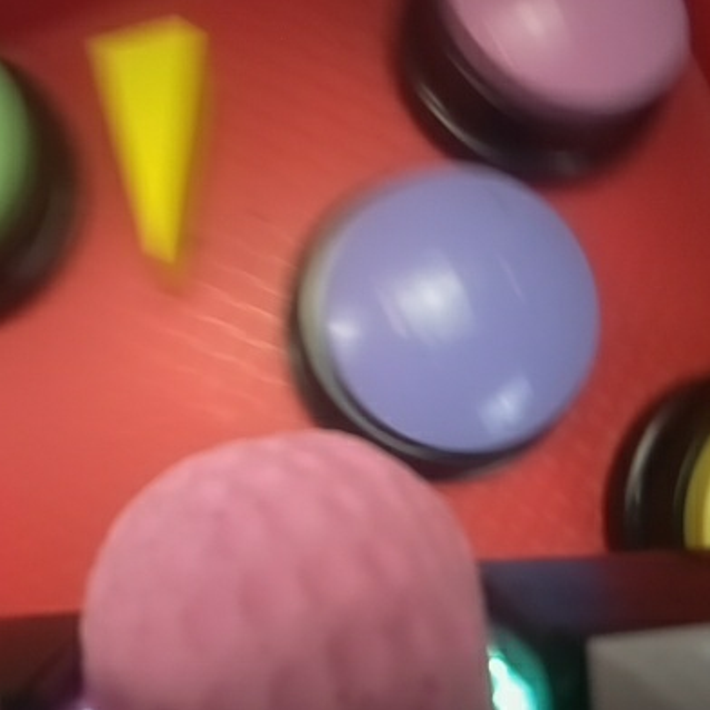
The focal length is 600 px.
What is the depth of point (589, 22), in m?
0.148
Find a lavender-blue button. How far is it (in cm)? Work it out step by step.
Pixel: (450, 314)
Edges: (348, 212), (554, 419)
Size in the image = sqrt((554 - 348)**2 + (419 - 212)**2) = 292 px
True size ~ 7.3 cm
Depth = focal length * true size / size in the image = 600 * 7.3 / 292 = 15.0 cm
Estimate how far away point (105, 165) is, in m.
0.180
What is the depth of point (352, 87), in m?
0.183
